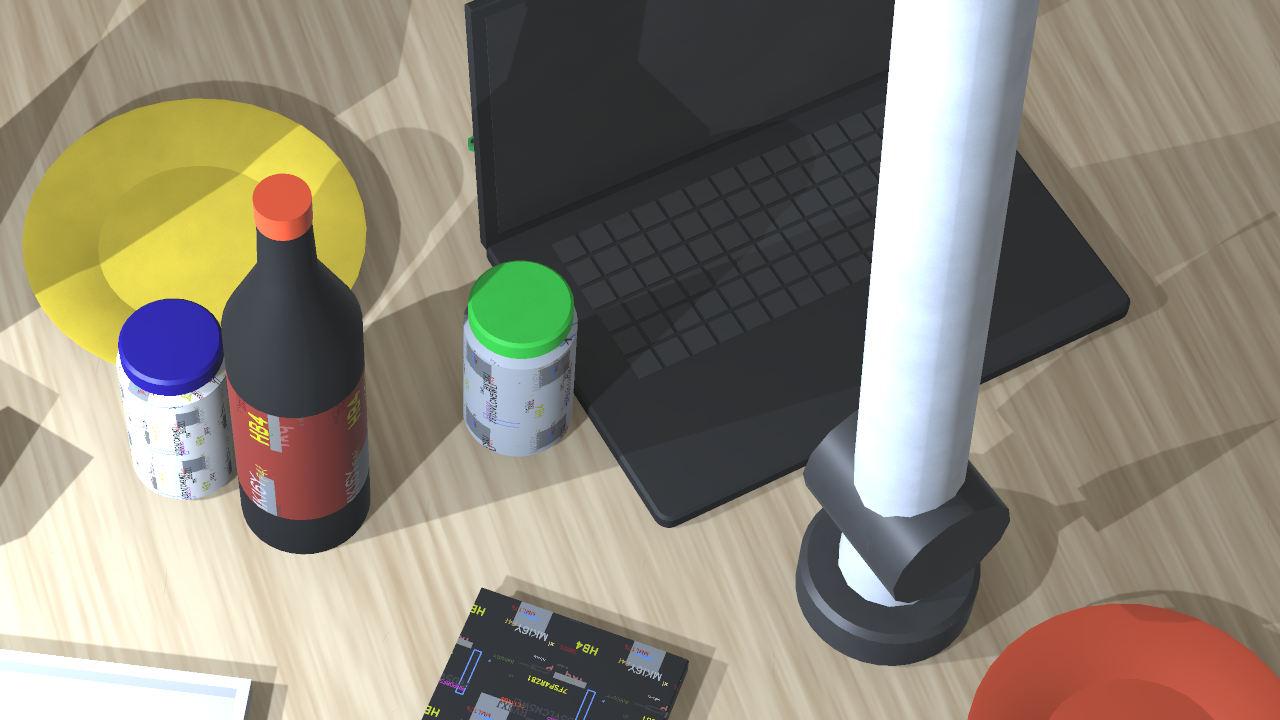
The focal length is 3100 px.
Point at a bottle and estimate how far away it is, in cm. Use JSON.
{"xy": [296, 383], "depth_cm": 164.9}
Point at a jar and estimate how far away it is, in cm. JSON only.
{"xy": [176, 398], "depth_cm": 172.6}
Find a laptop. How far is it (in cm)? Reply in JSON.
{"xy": [724, 223], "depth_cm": 193.2}
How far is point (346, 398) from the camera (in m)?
1.687
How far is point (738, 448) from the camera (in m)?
1.844
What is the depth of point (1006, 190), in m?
1.433
